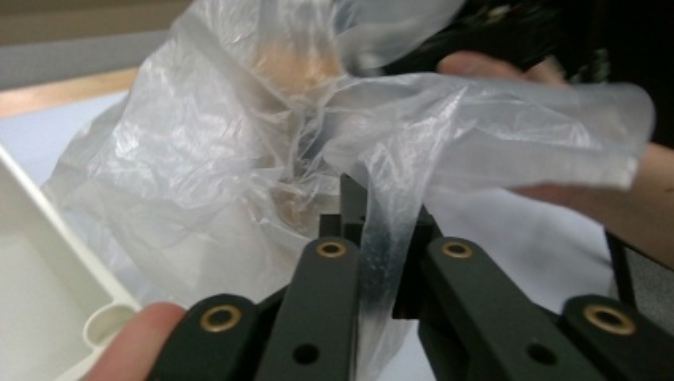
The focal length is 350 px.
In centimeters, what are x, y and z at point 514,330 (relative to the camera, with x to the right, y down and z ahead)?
(2.7, 2.2, 5.3)

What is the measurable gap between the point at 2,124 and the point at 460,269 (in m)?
0.421

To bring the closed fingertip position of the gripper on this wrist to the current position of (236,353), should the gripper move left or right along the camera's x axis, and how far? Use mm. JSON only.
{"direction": "left", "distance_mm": 25}

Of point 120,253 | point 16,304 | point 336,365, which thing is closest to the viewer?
point 336,365

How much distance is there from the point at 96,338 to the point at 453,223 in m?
0.269

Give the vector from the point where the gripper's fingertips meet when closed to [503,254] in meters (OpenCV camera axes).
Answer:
(0.129, 0.052, 0.177)

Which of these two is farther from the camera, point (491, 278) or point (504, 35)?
point (504, 35)

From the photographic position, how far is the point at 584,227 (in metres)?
0.331

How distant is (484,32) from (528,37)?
2.6cm

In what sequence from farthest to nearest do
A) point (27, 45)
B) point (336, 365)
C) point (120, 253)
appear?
point (27, 45) > point (120, 253) > point (336, 365)

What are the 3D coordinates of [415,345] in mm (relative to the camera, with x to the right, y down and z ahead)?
(50, 99, 220)

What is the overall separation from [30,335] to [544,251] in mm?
364

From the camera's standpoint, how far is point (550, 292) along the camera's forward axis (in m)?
0.265

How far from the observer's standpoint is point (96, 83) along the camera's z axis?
1.430ft

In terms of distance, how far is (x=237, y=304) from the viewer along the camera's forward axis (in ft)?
0.206

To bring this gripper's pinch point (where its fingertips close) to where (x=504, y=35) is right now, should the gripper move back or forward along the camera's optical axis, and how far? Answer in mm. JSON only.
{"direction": "forward", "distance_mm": 84}

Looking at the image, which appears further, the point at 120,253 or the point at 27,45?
the point at 27,45

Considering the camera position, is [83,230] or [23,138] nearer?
[83,230]

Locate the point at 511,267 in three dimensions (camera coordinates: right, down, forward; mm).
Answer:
(141, 62, 280)

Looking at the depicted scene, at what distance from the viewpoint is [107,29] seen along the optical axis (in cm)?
132.9

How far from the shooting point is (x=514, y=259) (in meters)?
0.286

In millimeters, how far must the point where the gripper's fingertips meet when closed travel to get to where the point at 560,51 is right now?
174

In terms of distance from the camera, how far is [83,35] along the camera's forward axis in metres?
1.278

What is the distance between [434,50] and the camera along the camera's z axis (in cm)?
19.7

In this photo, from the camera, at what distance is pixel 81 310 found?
0.196 m

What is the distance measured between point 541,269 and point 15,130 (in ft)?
1.561

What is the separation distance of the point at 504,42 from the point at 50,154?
36.2 cm
